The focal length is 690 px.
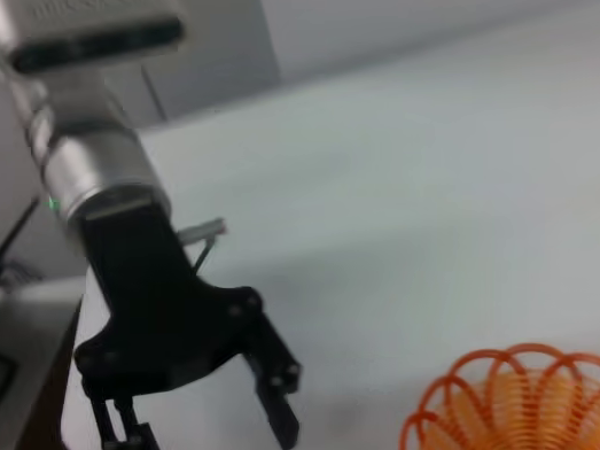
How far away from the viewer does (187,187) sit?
640 mm

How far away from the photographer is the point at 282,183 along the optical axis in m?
0.607

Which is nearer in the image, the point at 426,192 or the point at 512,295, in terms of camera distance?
the point at 512,295

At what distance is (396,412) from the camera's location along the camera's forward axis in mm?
385

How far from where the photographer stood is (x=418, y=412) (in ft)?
1.080

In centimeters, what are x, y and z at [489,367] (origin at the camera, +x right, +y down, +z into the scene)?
(10.0, 7.6, 36.4)

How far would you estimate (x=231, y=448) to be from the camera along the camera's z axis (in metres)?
0.394

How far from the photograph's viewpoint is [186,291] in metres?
0.321

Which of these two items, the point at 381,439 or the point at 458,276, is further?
the point at 458,276

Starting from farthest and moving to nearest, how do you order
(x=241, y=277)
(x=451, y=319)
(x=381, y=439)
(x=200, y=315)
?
1. (x=241, y=277)
2. (x=451, y=319)
3. (x=381, y=439)
4. (x=200, y=315)

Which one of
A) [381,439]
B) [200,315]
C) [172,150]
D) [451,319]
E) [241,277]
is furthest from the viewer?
[172,150]

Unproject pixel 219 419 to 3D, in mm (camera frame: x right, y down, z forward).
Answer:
(-47, 115, 414)

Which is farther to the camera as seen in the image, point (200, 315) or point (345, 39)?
point (345, 39)

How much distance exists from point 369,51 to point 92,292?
1.272 ft

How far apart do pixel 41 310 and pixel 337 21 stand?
52.9 cm

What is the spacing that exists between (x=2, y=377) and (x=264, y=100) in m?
0.438

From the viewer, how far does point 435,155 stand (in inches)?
22.81

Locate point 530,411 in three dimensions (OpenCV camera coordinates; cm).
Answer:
(11.4, 9.3, 34.0)

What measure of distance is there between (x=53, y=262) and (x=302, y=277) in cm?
59.6

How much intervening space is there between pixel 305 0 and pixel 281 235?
0.948 feet

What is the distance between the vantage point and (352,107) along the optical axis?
685 mm

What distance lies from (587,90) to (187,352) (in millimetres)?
454

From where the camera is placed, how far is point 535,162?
1.753 ft
